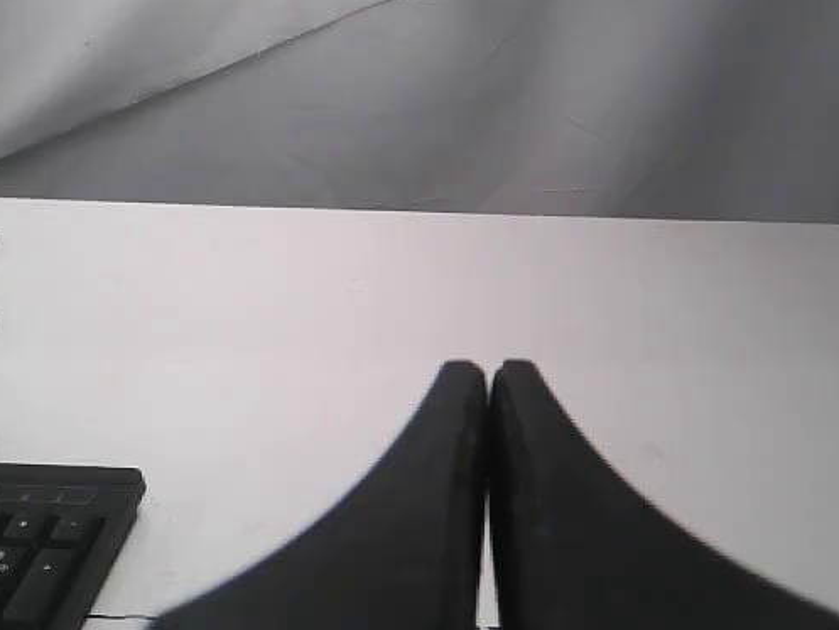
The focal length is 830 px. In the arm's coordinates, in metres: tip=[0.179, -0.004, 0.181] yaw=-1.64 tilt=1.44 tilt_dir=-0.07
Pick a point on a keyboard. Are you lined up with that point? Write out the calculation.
Keyboard: pixel (19, 561)
Where the gripper would land, going straight down: below the picture
Offset right in the picture ≈ -0.168 m
Offset up in the picture ≈ 0.137 m
Picture right, in the arm's axes = (cos(yaw), sin(yaw)) = (cos(-1.64), sin(-1.64)) = (-0.069, -0.998)
Picture up, in the arm's axes = (-sin(yaw), cos(yaw)) = (0.998, -0.069)
Move = offset right × picture right + offset up × picture up = -0.168 × (-0.069, -0.998) + 0.137 × (0.998, -0.069) = (0.148, 0.158) m
Target = tip + move = (0.179, -0.004) + (0.148, 0.158) = (0.327, 0.154) m
Distance to move = √(0.148² + 0.158²) = 0.216 m
Lined up (within 0.02 m)? 0.216 ≥ 0.02, so no
